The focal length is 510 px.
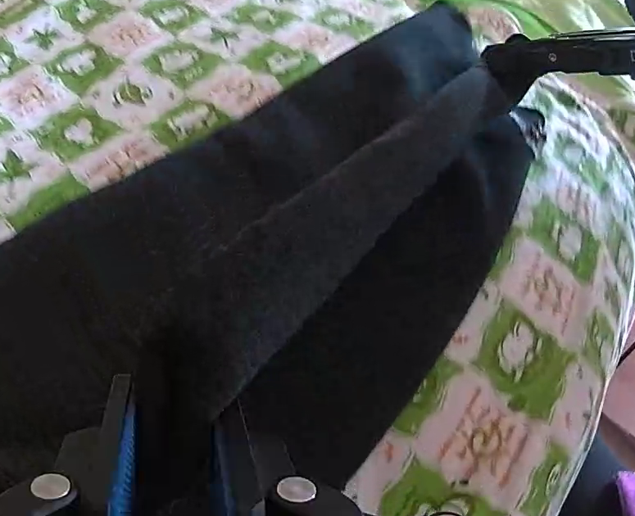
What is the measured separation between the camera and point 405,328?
0.198 meters

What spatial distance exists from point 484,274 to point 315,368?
0.096 m

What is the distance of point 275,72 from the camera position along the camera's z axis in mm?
281

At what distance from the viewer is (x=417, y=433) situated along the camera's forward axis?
18.4 centimetres

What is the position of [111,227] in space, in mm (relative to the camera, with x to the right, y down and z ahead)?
(-70, -11, 162)

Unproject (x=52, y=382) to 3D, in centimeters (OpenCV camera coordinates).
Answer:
(-7.3, 3.6, 12.5)

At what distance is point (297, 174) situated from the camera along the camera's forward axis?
211 millimetres

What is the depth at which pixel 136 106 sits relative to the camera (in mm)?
250

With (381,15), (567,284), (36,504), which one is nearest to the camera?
(36,504)

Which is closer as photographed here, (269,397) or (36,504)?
(36,504)

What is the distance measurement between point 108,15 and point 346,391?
289mm

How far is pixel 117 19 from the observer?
0.298 meters

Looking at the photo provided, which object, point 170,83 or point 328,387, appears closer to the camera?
point 328,387

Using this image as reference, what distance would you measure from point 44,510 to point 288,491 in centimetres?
3.8

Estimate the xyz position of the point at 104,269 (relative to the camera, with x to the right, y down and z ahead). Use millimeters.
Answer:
(-68, 4, 151)

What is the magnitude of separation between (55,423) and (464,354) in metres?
0.158

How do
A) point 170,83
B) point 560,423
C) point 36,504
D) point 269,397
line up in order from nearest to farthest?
1. point 36,504
2. point 269,397
3. point 560,423
4. point 170,83

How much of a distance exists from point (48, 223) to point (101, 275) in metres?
0.030

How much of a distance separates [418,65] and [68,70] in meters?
0.208

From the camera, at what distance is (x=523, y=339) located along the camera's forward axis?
0.695ft

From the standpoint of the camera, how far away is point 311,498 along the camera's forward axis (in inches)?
2.94

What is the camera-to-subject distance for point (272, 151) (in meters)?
0.213

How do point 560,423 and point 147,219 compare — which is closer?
point 147,219
